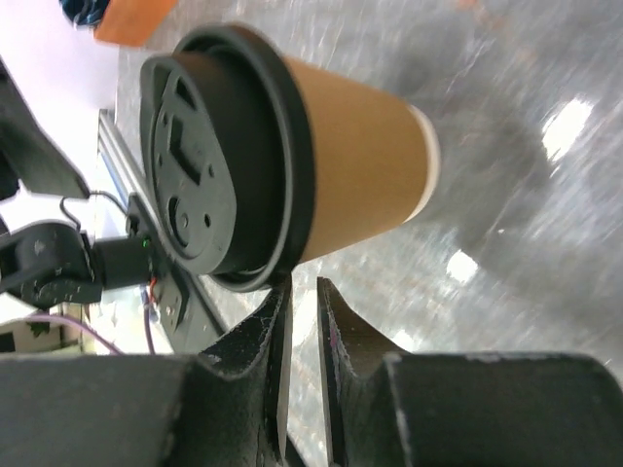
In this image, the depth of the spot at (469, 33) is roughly 0.15m.
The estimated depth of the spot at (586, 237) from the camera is 0.13m.
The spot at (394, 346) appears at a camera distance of 0.09m.
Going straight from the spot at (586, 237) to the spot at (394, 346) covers 0.09m.
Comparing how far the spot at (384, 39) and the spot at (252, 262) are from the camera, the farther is the spot at (384, 39).
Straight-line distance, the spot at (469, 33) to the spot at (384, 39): 0.04m.
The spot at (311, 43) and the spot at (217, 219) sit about 0.16m from each other.
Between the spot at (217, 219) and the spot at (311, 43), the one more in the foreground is the spot at (217, 219).
